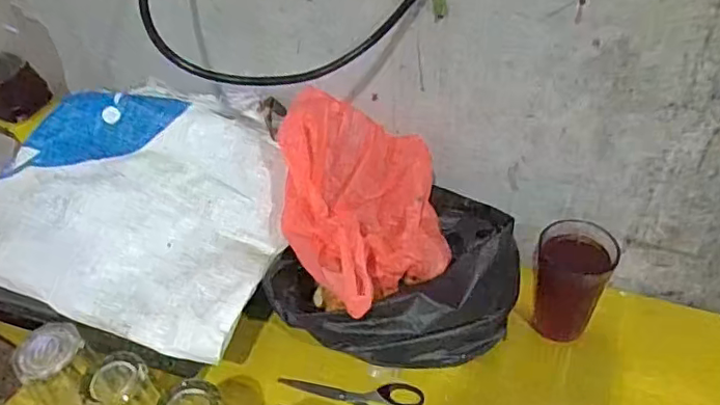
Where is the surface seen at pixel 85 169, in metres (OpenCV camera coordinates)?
(-0.309, -0.037, 0.679)

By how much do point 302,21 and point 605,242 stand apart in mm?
389

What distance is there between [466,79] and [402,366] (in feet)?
0.999

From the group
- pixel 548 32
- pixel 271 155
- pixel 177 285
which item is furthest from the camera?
pixel 271 155

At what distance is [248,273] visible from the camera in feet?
2.053

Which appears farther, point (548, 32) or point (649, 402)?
point (649, 402)

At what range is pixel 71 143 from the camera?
0.716 meters

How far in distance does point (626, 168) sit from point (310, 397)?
1.330ft

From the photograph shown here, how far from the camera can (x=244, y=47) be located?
69.9cm

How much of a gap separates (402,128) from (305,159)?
123mm

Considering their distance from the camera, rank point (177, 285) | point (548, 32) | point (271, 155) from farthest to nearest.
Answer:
point (271, 155) → point (177, 285) → point (548, 32)

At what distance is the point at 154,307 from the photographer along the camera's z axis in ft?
1.960

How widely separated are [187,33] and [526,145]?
0.409m

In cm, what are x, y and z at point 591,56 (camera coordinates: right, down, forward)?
(21.2, -13.4, 55.2)

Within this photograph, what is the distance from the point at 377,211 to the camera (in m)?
0.645

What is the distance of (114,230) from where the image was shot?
2.092 feet

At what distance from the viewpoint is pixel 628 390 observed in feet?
2.084

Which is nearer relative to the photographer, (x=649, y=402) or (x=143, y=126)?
(x=649, y=402)

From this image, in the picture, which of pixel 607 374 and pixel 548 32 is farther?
pixel 607 374

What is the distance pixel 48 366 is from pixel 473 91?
19.34 inches

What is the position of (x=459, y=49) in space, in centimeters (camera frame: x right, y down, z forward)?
(9.8, -15.1, 59.5)

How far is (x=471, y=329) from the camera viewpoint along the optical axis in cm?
61.7

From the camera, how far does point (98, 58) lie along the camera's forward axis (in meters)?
0.771
